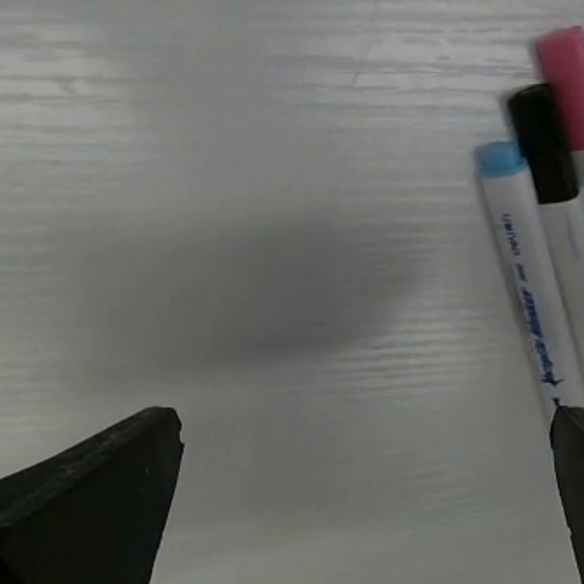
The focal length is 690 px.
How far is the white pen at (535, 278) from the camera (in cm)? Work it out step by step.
True span ≈ 1.2 cm
Edges: (512, 284), (553, 274)
Span in pixels = √((553 - 512)² + (284 - 274)²) = 42 px
Depth = focal length × true span / span in pixels = 690 × 1.2 / 42 = 19.7 cm
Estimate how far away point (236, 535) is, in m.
0.204
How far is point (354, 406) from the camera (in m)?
0.200
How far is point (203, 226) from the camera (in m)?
0.173
